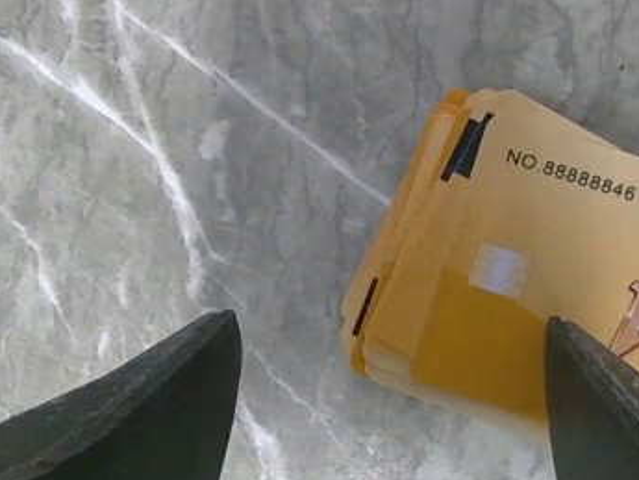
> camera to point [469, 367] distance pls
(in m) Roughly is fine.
It's 0.15m away.
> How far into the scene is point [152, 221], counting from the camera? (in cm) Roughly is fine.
Around 18cm.
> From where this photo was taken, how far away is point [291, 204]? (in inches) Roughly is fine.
7in or so.
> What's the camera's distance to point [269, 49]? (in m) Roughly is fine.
0.17m.
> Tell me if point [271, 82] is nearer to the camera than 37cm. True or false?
true
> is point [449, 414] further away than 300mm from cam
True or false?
false
